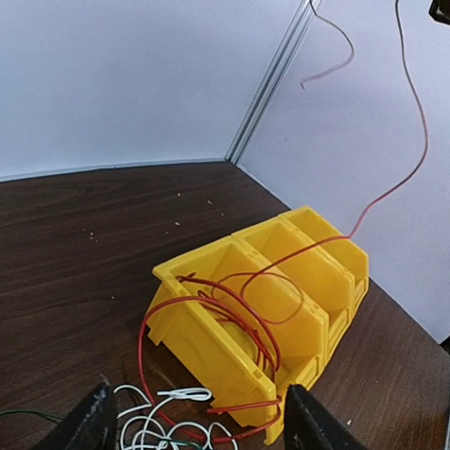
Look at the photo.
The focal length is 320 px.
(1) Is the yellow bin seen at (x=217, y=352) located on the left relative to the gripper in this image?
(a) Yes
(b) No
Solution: b
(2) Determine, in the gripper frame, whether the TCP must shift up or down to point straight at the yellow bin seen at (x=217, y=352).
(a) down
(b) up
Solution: a
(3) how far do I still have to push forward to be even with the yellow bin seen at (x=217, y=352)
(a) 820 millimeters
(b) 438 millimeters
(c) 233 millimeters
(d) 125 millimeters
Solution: d
